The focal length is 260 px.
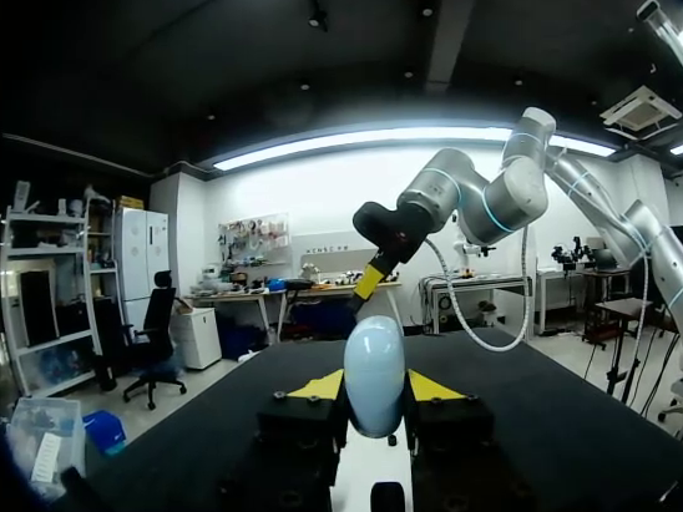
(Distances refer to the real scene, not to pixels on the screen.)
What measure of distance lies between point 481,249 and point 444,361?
7.561 feet

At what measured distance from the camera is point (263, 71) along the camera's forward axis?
2486 millimetres

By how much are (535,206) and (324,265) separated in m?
2.98

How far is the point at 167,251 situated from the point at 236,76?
2401 millimetres

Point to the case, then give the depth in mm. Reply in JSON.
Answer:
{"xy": [374, 378], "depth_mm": 87}

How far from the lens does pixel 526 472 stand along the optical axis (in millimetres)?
142

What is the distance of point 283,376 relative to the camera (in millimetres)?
503

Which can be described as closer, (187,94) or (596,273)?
(596,273)

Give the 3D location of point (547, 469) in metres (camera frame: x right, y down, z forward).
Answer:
(0.197, 0.214, 0.132)

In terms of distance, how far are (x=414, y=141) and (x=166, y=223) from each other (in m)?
3.55

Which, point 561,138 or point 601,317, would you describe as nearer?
point 601,317

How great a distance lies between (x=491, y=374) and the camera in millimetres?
389

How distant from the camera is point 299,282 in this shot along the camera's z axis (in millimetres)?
2782

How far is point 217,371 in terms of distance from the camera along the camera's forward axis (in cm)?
234.5

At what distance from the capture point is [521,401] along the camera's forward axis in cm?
27.4

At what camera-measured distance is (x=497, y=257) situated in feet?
8.88

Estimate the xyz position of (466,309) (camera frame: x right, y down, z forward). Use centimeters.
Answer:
(151.0, 64.5, 288.7)

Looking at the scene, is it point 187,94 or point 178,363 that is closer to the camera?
point 178,363
